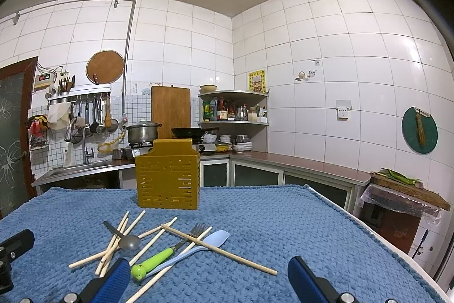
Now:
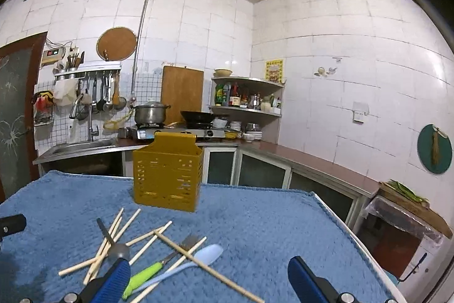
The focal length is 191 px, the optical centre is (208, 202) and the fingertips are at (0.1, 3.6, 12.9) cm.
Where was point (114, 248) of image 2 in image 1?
[125, 241]
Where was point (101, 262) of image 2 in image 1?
[112, 254]
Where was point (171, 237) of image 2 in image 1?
[178, 229]
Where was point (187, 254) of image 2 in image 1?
[196, 240]
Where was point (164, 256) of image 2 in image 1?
[174, 244]
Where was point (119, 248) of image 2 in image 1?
[130, 240]
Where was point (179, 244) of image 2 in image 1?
[187, 233]
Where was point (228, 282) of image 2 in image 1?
[239, 259]
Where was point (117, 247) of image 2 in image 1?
[128, 239]
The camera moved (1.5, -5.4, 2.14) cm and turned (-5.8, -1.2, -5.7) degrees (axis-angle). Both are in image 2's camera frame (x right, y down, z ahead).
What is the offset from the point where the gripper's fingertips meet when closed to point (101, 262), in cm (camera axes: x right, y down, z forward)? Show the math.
In image 1: (112, 254)
Lens distortion: too large to triangulate
Depth by eye ≈ 25.6 cm
Right of the camera ≈ -16.9 cm
Down from the camera ≈ 9.5 cm
From the fingertips = (right, down, depth) − fingertips = (-16.9, 9.5, 25.6) − (0.1, 3.6, 12.9) = (-17.0, 5.9, 12.7) cm
Between the fingers? no
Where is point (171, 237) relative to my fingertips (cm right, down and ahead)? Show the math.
In image 1: (178, 229)
Lens distortion: small
Without the rotation = (178, 229) rotated by (5.8, 1.2, 5.7) degrees = (181, 207)
Parallax in y = 207 − 237 = -30 px
Pixels from centre = 207 − 202 = 5 px
Depth = (focal length × move down − pixels from centre × move ahead) / parallax = (191 × (-5.4) − 5 × 2.14) / (-30) = (-1031.4 − 10.7) / (-30) = -1042.1 / (-30) = 34.7 cm
Right of the camera ≈ -6.9 cm
Down from the camera ≈ 6.5 cm
From the fingertips = (right, down, depth) − fingertips = (-6.9, 6.5, 34.7) − (0.1, 3.6, 12.9) = (-7.0, 2.9, 21.8) cm
Between the fingers? no
